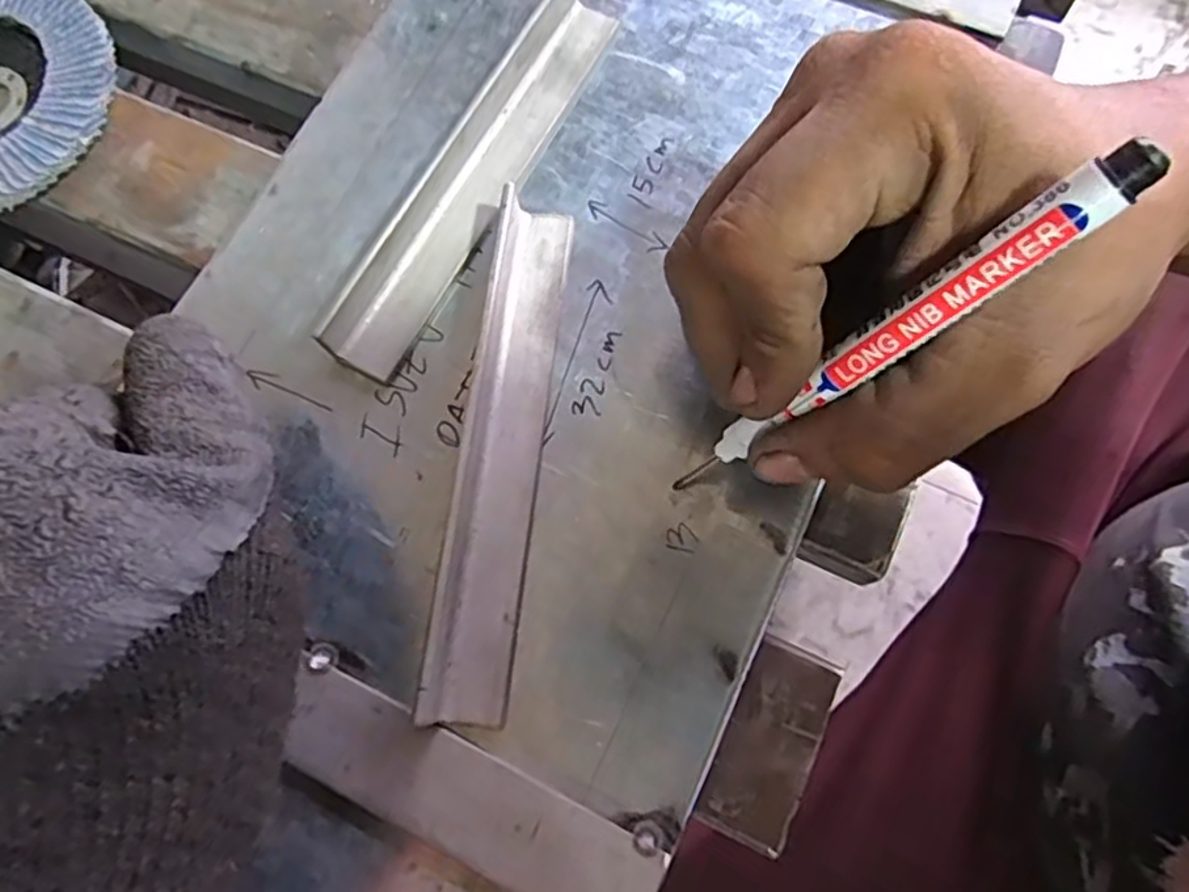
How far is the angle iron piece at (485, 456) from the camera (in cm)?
22.0
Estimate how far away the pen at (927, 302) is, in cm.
18.2
